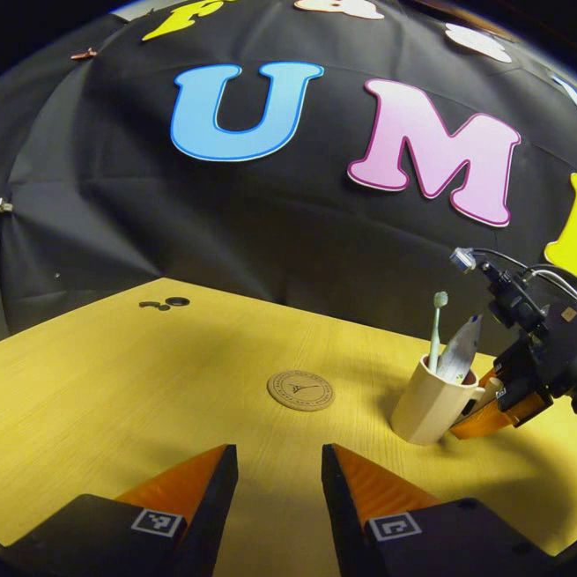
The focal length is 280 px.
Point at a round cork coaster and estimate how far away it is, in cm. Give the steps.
Pixel: (299, 388)
Endpoints: (268, 382), (333, 398)
Span in the image = √((333 − 268)² + (398 − 382)²) = 67 px
True span ≈ 9.0 cm
Distance from the camera = focal length × true span ÷ span in the image = 280 × 9.0 ÷ 67 = 37.6 cm
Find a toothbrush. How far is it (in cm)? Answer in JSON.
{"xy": [432, 364], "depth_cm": 29.9}
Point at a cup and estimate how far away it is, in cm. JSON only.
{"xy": [432, 402], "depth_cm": 27.3}
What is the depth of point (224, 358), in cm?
40.3
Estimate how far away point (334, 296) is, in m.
0.61
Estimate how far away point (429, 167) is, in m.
0.42
